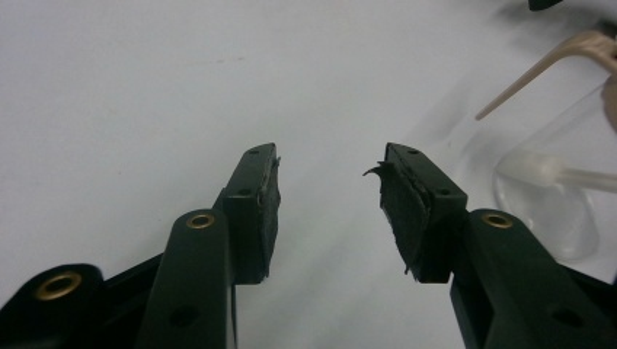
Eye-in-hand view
Along the viewing direction, how far away is the point at (435, 285)? No need to be exact. Around 7 inches
Would you say the jar at (553, 197) lies more than 4.4 inches from where the camera is? Yes
Depth to the point at (441, 137), please. No need to be exact. Around 9 inches
Which is the far one, the point at (130, 188) or the point at (338, 173)? The point at (338, 173)
Not the pixel distance, the real one: how far is the jar at (553, 197) from the point at (371, 227)? No need to be exact. Around 5 inches
Guess how far the point at (99, 157) is from the lens. No need to be exact. Around 7 inches
